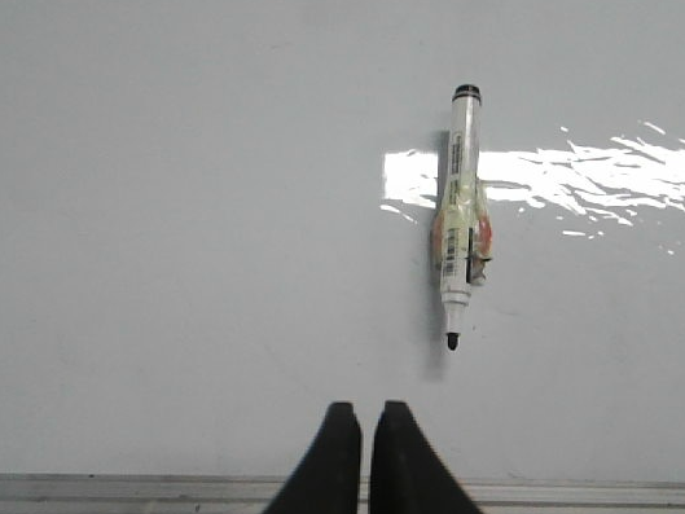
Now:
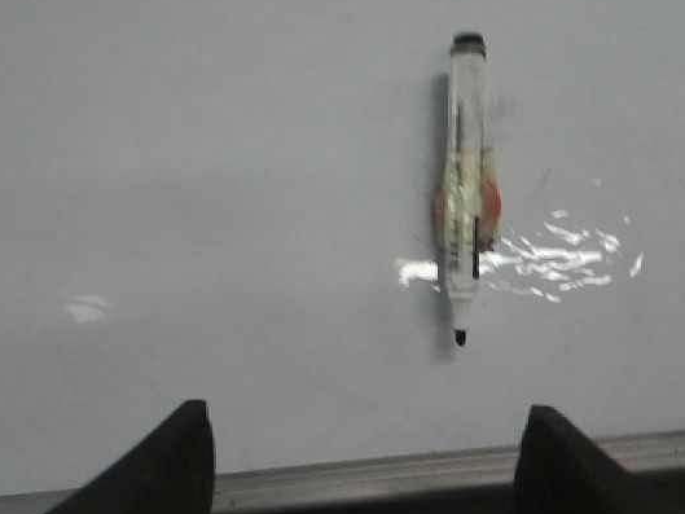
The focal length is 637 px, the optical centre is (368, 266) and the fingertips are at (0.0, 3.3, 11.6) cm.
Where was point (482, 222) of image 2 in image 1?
[476, 236]
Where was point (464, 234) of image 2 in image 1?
[460, 241]
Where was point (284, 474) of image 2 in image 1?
[257, 483]
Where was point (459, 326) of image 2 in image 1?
[451, 329]
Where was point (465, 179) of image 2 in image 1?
[461, 193]
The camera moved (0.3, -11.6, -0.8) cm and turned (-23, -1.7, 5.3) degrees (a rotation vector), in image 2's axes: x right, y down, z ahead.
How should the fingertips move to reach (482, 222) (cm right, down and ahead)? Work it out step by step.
Match in image 1: (476, 236)
Lens distortion: small
Corrected for the turn = (476, 236) rotated by (23, 1.7, -5.3) degrees = (493, -54)
Disparity in y = -54 - 222 = -276 px
Pixels from centre = -54 - 266 = -320 px
Depth = (focal length * move down - pixels from centre * move ahead) / disparity = (637 * (-11.6) - (-320) * (-0.8)) / (-276) = (-7389.2 - 256) / (-276) = -7645.2 / (-276) = 27.7 cm
Right of the camera = (x - centre x) * depth / focal length = (482 - 368) * 27.7 / 637 = 5.0 cm
Down from the camera = (y - centre y) * depth / focal length = (222 - 266) * 27.7 / 637 = -1.9 cm
Offset = (right, down, depth) - fingertips = (5.0, -1.9, 27.7) - (0.0, 3.3, 11.6) = (5.0, -5.2, 16.1) cm
Between the fingers? no
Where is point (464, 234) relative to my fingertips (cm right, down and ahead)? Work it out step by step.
Match in image 1: (460, 241)
Lens distortion: small
Corrected for the turn = (460, 241) rotated by (23, 1.7, -5.3) degrees = (475, -46)
Disparity in y = -46 - 234 = -280 px
Pixels from centre = -46 - 266 = -312 px
Depth = (focal length * move down - pixels from centre * move ahead) / disparity = (637 * (-11.6) - (-312) * (-0.8)) / (-280) = (-7389.2 - 249.6) / (-280) = -7638.8 / (-280) = 27.3 cm
Right of the camera = (x - centre x) * depth / focal length = (464 - 368) * 27.3 / 637 = 4.1 cm
Down from the camera = (y - centre y) * depth / focal length = (234 - 266) * 27.3 / 637 = -1.4 cm
Offset = (right, down, depth) - fingertips = (4.1, -1.4, 27.3) - (0.0, 3.3, 11.6) = (4.1, -4.7, 15.7) cm
Between the fingers? no
